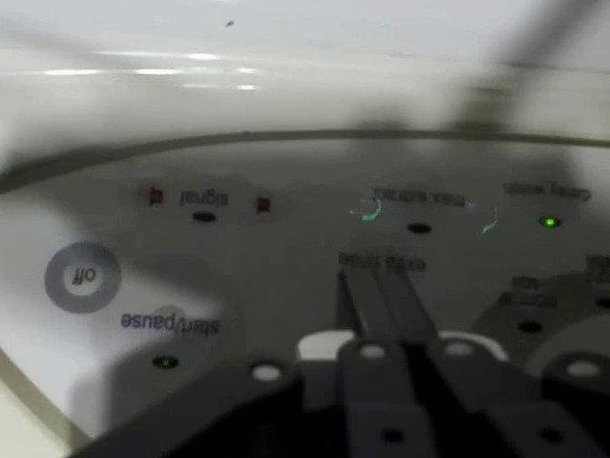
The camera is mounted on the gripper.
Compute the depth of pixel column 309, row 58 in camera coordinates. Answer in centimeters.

22.3 cm.

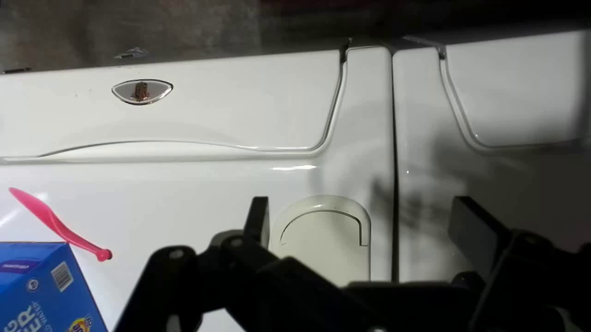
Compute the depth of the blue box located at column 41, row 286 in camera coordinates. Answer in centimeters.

49.0 cm.

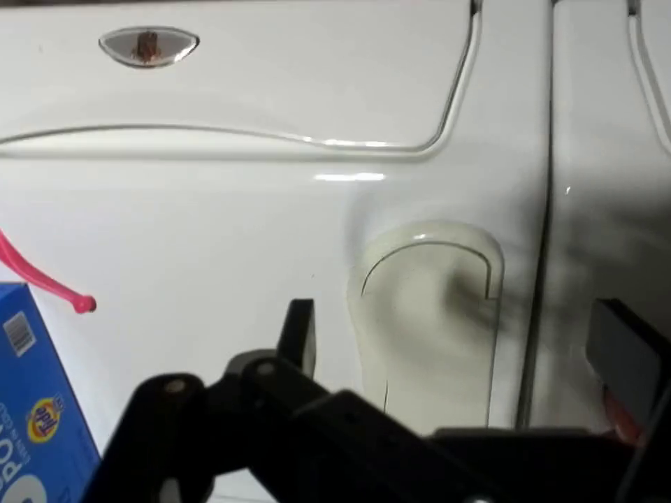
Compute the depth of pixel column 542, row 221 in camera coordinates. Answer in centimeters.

41.7 cm.

